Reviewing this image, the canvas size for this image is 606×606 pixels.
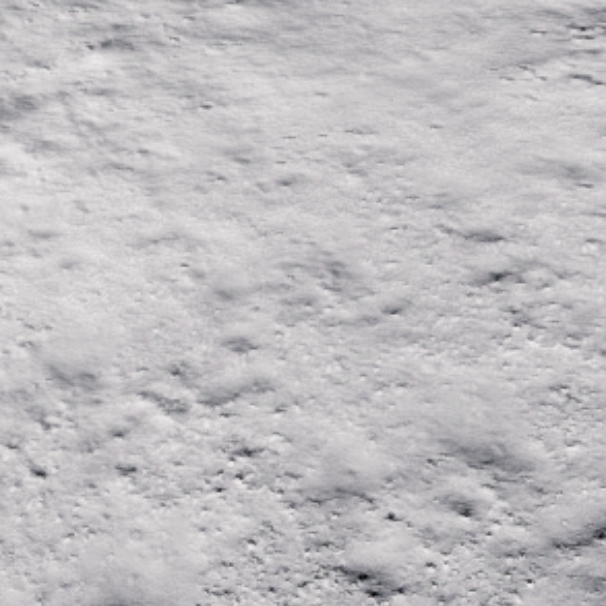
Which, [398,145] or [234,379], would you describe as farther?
[398,145]

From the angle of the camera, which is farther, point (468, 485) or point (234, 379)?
point (234, 379)

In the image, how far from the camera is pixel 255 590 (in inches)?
267

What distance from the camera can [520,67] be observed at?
47.1ft

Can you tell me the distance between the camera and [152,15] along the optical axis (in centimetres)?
1845

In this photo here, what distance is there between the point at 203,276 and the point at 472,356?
466cm

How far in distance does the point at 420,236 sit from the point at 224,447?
483 cm

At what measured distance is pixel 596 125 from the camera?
40.3 ft

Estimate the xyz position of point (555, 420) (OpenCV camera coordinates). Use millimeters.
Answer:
(2980, 1419, 7753)

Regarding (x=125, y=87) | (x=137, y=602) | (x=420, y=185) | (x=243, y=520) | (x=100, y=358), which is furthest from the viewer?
(x=125, y=87)

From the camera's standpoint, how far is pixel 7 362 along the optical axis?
401 inches

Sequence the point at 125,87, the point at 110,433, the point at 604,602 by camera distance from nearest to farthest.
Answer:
1. the point at 604,602
2. the point at 110,433
3. the point at 125,87

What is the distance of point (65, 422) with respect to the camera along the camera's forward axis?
29.6 feet

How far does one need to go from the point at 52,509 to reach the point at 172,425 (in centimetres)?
179

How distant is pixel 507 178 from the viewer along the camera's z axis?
37.9ft

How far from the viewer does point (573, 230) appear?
33.5 ft

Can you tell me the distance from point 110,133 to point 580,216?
9.66 meters

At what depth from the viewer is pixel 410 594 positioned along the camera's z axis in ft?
21.2

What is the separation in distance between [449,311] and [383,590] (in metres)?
4.22

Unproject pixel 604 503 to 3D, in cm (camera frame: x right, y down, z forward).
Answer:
(318, 214, 685)

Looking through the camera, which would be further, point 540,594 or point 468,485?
point 468,485

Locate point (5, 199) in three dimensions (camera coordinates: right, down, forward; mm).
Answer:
(-5945, -2007, 13369)

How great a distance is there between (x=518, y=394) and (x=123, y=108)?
1111cm
